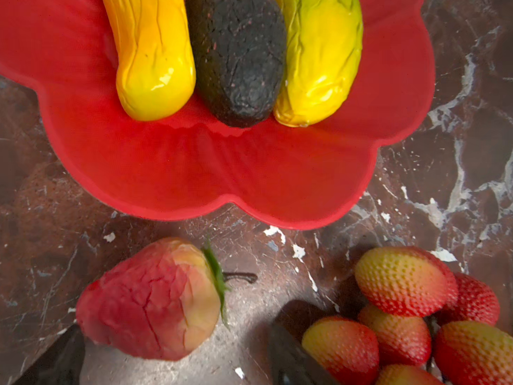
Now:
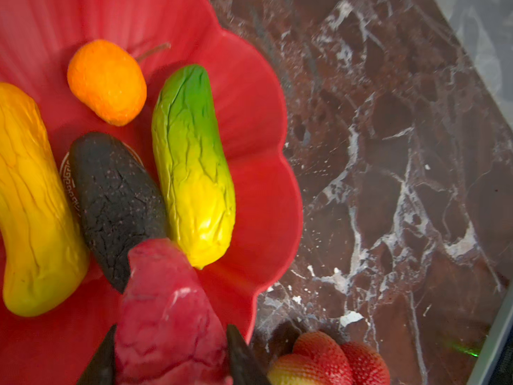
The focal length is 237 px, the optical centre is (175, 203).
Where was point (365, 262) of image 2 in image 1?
[466, 203]
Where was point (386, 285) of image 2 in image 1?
[488, 235]
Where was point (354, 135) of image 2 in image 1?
[470, 65]
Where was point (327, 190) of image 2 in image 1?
[433, 114]
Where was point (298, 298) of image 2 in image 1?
[387, 216]
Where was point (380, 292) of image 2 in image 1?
[480, 240]
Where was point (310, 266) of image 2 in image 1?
[403, 187]
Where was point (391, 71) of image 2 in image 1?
out of view
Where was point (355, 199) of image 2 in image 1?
[463, 133]
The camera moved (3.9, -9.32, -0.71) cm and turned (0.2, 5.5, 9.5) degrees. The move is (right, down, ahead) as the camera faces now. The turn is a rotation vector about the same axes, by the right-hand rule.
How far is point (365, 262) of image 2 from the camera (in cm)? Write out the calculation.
Match in image 1: (466, 203)
Lens distortion: small
With the camera's turn undone = (466, 203) rotated by (-0.2, -5.5, -9.5) degrees = (411, 162)
Shift in y = 162 - 262 = -100 px
Pixels from centre = 162 - 203 = -41 px
Depth = (focal length * move down - pixels from centre * move ahead) / shift = (237 * (-9.32) - (-41) * (-0.71)) / (-100) = (-2208.84 - 29.11) / (-100) = -2237.95 / (-100) = 22.4 cm
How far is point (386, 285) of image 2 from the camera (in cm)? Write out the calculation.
Match in image 1: (488, 235)
Lens distortion: small
With the camera's turn undone = (488, 235) rotated by (-0.2, -5.5, -9.5) degrees = (433, 188)
Shift in y = 188 - 285 = -97 px
Pixels from centre = 188 - 203 = -15 px
Depth = (focal length * move down - pixels from centre * move ahead) / shift = (237 * (-9.32) - (-15) * (-0.71)) / (-97) = (-2208.84 - 10.65) / (-97) = -2219.49 / (-97) = 22.9 cm
